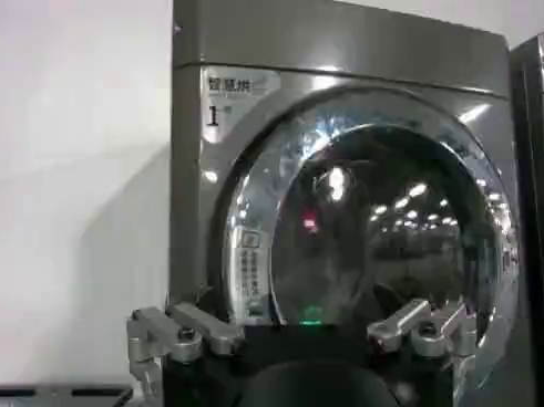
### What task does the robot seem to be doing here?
Approaching a laundry machine, perhaps to use it

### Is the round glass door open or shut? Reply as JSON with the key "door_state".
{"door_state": "shut"}

### In this picture, how far from the camera is point (525, 207)?
772 millimetres.

### Does the dryer door seen at (391, 244) sit beyond the 1000 millimetres mark from the camera? Write 1 for yes and 0 for no.
0

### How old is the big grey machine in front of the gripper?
The photo can't show how old the machine is.

